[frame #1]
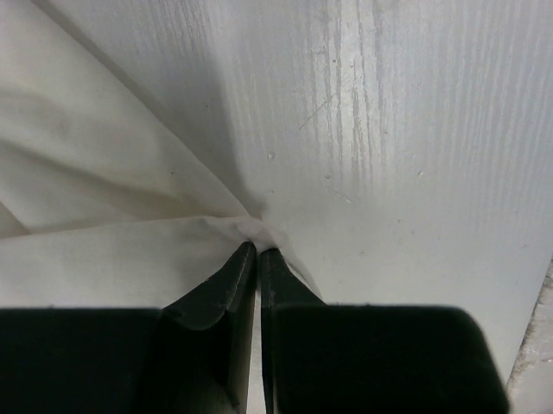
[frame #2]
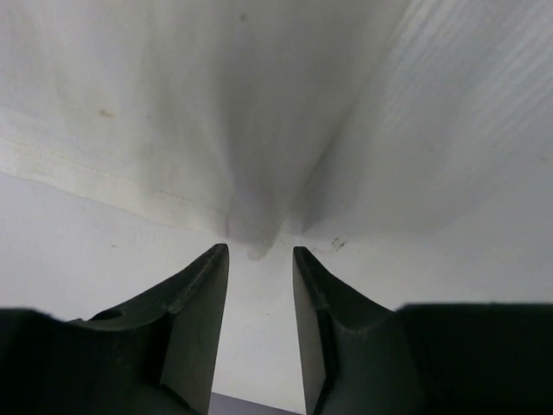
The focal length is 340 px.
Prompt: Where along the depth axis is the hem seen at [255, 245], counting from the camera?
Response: 16.7 cm

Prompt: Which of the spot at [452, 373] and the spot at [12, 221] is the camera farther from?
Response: The spot at [12, 221]

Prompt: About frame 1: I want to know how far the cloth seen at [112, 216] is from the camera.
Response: 14.6 cm

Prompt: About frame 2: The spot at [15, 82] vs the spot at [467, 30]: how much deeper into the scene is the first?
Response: 2.8 cm

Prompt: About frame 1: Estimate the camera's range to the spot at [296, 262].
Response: 17.0 cm

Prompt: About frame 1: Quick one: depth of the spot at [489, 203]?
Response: 16.4 cm

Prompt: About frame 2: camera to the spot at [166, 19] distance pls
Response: 9.5 cm

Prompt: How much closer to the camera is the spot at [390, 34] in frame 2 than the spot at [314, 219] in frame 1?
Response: 7.0 cm

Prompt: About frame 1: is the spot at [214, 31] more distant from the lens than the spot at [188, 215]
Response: No

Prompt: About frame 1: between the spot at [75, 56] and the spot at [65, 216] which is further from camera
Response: The spot at [65, 216]

